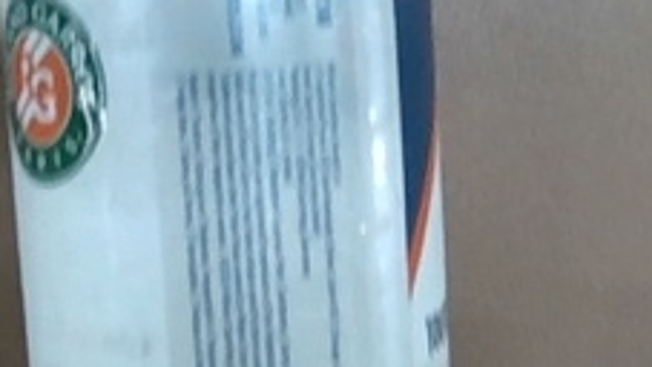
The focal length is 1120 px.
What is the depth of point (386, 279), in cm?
16.2
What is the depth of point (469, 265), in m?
0.238
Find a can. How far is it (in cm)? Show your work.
Location: (225, 81)
Endpoints: (8, 86), (435, 64)
Span in the image = sqrt((435 - 8)**2 + (86 - 64)**2) = 428 px
Real span ~ 6.4 cm
Depth = focal length * real span / span in the image = 1120 * 6.4 / 428 = 16.7 cm
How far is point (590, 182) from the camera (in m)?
0.238
